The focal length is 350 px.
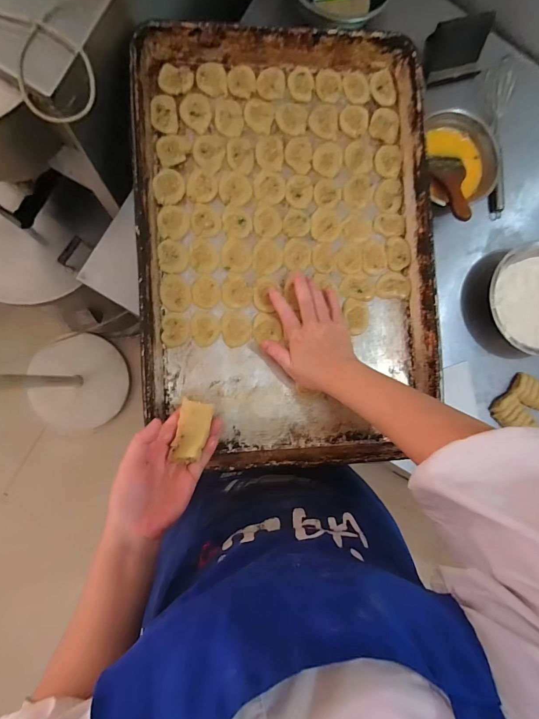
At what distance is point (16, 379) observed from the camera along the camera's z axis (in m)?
1.160

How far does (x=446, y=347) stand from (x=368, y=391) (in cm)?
29.5

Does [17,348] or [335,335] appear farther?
[17,348]

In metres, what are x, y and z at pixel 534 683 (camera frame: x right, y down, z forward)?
(0.131, 0.161, 0.164)

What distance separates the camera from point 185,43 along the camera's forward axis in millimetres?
518

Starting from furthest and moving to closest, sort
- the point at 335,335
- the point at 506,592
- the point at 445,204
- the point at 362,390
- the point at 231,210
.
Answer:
1. the point at 445,204
2. the point at 231,210
3. the point at 335,335
4. the point at 362,390
5. the point at 506,592

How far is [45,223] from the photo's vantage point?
85.4 centimetres

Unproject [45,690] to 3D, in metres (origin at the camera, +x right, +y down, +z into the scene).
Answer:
(-0.201, 0.296, 0.291)

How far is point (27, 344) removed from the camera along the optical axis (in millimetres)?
1231

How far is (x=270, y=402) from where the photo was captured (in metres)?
0.501

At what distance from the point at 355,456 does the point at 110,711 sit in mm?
356

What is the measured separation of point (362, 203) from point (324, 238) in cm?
7.6

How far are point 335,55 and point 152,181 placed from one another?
0.334 metres

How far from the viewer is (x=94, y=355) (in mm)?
1286

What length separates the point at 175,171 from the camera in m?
0.513

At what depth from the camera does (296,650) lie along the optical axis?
0.172 m

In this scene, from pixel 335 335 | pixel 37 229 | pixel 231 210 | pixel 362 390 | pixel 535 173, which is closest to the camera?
pixel 362 390

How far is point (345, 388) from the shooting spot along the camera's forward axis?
0.436m

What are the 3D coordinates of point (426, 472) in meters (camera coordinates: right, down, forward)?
(0.143, 0.104, 0.314)

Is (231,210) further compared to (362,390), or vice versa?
(231,210)

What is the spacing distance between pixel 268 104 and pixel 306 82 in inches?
2.64

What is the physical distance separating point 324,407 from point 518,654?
13.60 inches

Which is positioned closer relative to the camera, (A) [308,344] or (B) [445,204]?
(A) [308,344]
